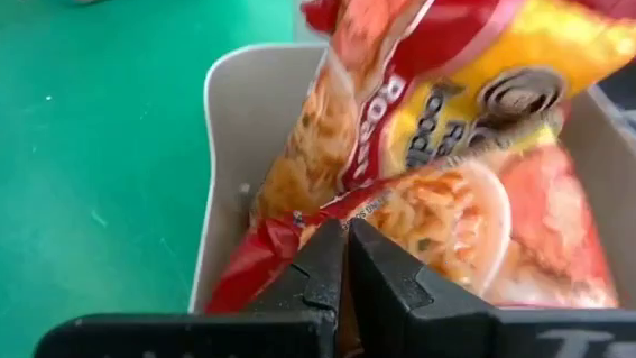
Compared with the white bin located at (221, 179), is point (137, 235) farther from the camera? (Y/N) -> Y
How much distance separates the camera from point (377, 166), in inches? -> Depth: 4.5 inches.
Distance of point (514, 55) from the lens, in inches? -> Close to 3.8 inches.
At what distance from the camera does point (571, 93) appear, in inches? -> 4.1 inches from the camera.
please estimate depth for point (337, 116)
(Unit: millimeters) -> It's about 109 millimeters away.
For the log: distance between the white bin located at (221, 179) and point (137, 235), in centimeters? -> 7.2 centimeters
